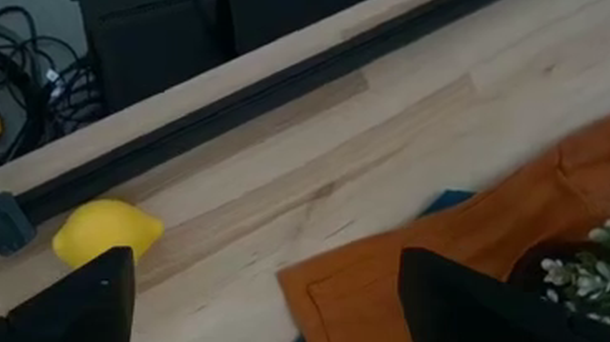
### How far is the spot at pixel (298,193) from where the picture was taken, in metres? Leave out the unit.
0.364

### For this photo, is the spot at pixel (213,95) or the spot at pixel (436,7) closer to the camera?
spot at pixel (213,95)

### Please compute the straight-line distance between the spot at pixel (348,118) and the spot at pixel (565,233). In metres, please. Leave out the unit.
0.180

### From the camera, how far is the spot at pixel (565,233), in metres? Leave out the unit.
0.418

